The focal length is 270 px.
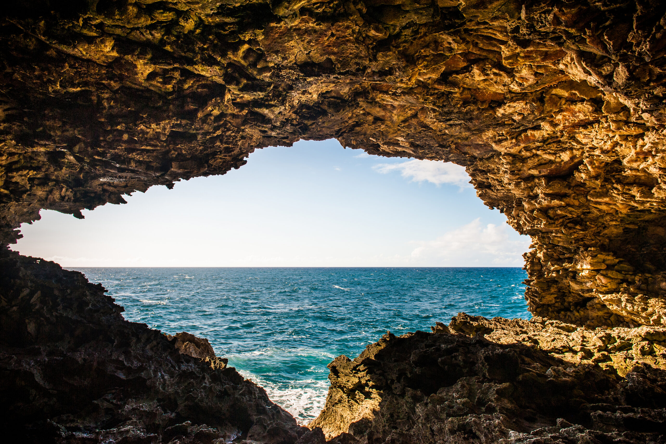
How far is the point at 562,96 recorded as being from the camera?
684cm

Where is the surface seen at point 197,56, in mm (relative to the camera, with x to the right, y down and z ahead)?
(-3213, -3896, 6363)

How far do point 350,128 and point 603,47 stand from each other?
277 inches

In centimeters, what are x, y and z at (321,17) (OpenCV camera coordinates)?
(-23, -405, 533)

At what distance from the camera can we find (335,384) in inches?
338

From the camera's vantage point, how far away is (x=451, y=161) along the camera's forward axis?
11.7 metres

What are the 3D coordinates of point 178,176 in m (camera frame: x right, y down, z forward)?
(-6.41, -1.87, 11.14)

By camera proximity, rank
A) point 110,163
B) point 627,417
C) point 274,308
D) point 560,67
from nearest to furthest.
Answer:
point 627,417, point 560,67, point 110,163, point 274,308

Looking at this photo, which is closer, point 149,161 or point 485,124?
point 485,124

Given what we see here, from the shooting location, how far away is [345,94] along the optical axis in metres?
8.22

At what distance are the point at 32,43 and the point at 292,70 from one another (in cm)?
537

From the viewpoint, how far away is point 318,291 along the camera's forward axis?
53219 mm

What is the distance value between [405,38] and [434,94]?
221 centimetres

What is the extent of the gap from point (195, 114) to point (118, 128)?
7.55 feet

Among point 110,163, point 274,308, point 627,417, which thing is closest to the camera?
point 627,417

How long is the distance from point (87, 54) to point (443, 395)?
35.3 feet

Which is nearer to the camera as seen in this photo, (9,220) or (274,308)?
(9,220)

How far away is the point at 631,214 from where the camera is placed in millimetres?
9289

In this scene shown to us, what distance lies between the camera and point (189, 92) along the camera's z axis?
25.2ft

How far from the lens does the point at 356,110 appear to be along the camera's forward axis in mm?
9031

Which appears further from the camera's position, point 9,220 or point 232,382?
point 9,220

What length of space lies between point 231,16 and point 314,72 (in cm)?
219

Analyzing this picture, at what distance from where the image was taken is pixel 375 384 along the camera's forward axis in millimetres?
7262
